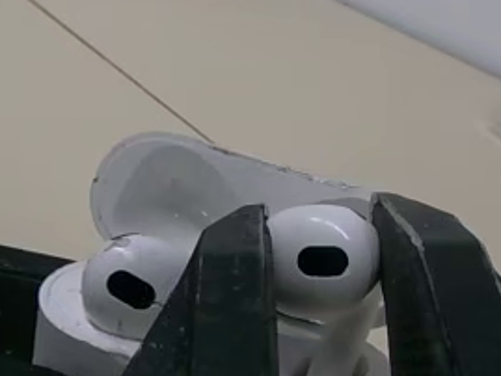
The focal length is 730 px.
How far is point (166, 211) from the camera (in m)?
0.112
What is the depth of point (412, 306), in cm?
7.6
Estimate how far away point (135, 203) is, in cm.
11.3
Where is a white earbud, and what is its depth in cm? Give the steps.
Pixel: (131, 278)
Edge pixels: (102, 330), (149, 236)
Apparent size = sqrt((149 - 102)^2 + (330 - 236)^2) = 105 px
Actual size: about 1.6 cm
Distance = focal length * actual size / apparent size = 730 * 1.6 / 105 = 11.1 cm
